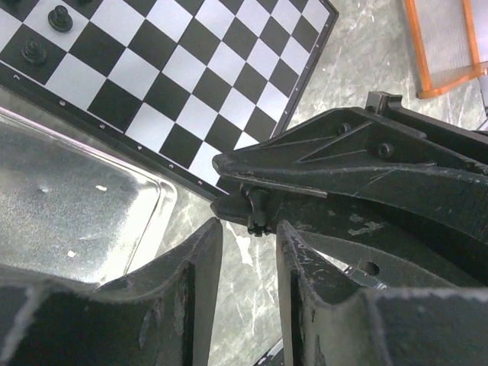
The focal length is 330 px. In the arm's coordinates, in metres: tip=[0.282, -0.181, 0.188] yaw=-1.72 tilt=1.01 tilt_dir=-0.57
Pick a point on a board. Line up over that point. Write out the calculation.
Board: pixel (176, 75)
Where the gripper would land: (246, 223)
Offset right in the image ≈ 0.020 m, after correcting for the viewing angle (in raw pixels, the point is left of the landing spot)
Offset up in the image ≈ 0.114 m
Image right, in the arm's axes = (cos(yaw), sin(yaw)) = (cos(-1.72), sin(-1.72)) = (-0.149, -0.989)
Image up, in the arm's axes = (-sin(yaw), cos(yaw)) = (0.989, -0.149)
Move = offset right × image right + offset up × image up = 0.020 × (-0.149, -0.989) + 0.114 × (0.989, -0.149) = (0.110, -0.037) m
New position = tip + move = (0.282, -0.181) + (0.110, -0.037) = (0.392, -0.218) m
Length of the move = √(0.110² + (-0.037)²) = 0.116 m
Lined up before the move (within 0.02 m)? 0.116 ≥ 0.02, so no
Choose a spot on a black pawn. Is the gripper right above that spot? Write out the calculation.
Black pawn: pixel (33, 51)
Where the gripper would land: (246, 223)
Offset right in the image ≈ -0.088 m
Offset up in the image ≈ 0.111 m
Image right, in the arm's axes = (cos(yaw), sin(yaw)) = (cos(-1.72), sin(-1.72)) = (-0.149, -0.989)
Image up, in the arm's axes = (-sin(yaw), cos(yaw)) = (0.989, -0.149)
Move = offset right × image right + offset up × image up = -0.088 × (-0.149, -0.989) + 0.111 × (0.989, -0.149) = (0.123, 0.070) m
New position = tip + move = (0.282, -0.181) + (0.123, 0.070) = (0.405, -0.111) m
Length of the move = √(0.123² + 0.070²) = 0.142 m
Lined up (within 0.02 m)? 0.142 ≥ 0.02, so no
